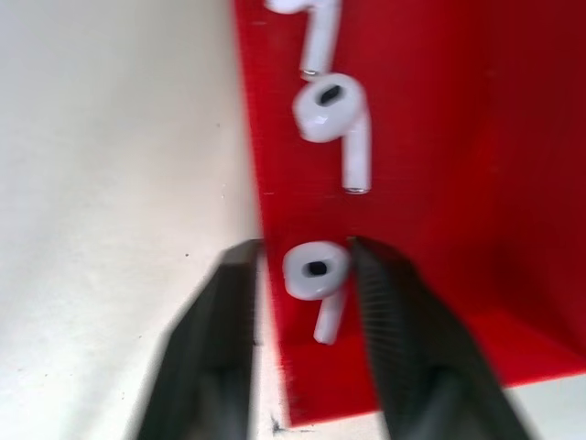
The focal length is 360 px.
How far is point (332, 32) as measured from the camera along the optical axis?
96 millimetres

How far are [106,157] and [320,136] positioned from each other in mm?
61

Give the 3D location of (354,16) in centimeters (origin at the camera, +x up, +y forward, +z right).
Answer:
(5.4, 9.7, 1.8)

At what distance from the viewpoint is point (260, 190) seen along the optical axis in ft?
0.340

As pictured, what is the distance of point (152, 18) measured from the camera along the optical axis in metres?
0.098

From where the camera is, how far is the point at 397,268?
76 millimetres

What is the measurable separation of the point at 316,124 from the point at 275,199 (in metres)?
0.024

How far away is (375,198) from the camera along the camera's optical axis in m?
0.105

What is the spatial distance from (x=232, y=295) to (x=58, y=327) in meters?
0.073

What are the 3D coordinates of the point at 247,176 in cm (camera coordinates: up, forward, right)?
(1.2, 10.7, -1.1)

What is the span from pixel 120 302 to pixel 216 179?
4.8cm

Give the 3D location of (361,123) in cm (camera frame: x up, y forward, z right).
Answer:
(2.6, 9.9, 2.0)

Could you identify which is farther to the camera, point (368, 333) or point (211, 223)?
point (211, 223)

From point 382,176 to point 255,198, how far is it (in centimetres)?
3.7

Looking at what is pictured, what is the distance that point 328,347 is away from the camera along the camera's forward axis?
0.104 meters

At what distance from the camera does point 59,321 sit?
110 millimetres

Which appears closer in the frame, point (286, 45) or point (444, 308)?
point (444, 308)

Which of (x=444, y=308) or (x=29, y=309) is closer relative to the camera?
(x=444, y=308)

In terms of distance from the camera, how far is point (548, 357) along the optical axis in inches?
3.59

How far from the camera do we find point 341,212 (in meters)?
0.104

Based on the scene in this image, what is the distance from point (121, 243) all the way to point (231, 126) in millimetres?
47
